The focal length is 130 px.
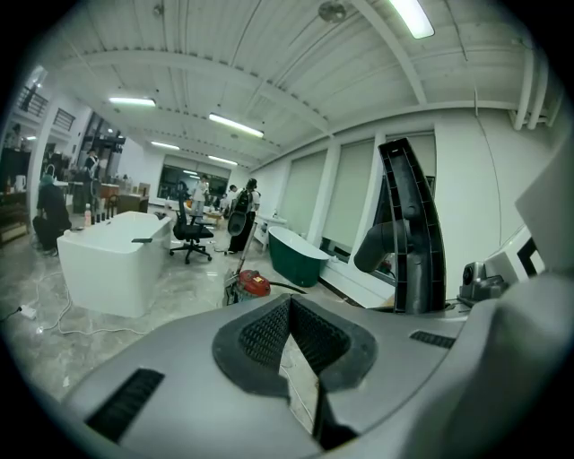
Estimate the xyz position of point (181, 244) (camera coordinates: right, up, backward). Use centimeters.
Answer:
(-196.3, -32.7, -209.5)

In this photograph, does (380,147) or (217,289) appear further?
(217,289)

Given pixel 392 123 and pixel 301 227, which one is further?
pixel 301 227

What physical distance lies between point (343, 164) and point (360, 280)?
199.3 centimetres

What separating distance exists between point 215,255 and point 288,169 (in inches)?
115.24

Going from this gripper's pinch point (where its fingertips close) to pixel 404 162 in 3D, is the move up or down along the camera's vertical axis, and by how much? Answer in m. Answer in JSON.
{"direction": "up", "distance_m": 0.146}

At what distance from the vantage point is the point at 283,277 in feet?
6.79

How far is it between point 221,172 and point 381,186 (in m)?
5.66

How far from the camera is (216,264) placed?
1.87 m

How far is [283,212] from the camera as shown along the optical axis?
366.5 cm

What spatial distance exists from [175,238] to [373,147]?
12.917 feet

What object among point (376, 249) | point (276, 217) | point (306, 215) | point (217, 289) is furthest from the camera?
point (276, 217)

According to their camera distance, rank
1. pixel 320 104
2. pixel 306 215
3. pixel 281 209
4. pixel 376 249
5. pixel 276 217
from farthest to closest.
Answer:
pixel 281 209, pixel 276 217, pixel 306 215, pixel 320 104, pixel 376 249

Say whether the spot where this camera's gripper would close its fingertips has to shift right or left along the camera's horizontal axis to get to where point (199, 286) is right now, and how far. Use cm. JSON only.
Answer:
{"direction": "left", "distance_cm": 100.7}

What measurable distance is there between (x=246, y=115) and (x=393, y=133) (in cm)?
278.7

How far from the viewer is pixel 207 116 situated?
2391mm

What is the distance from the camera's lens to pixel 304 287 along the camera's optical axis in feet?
6.26

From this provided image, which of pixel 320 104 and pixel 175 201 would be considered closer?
pixel 320 104

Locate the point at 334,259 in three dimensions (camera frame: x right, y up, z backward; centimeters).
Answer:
(70.8, -51.8, -202.9)

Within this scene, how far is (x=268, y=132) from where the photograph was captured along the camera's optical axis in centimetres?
297.8

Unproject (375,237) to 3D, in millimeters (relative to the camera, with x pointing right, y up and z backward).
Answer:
(109, -13, -153)

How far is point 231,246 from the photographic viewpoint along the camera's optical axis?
2633 millimetres

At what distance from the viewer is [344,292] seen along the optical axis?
5.838 ft

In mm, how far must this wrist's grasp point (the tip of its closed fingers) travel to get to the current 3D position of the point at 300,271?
1860

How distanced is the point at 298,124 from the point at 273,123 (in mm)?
571

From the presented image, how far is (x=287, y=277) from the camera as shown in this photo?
202.8 cm

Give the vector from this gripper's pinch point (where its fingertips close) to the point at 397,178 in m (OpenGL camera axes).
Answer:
(0.141, 0.119, -0.041)
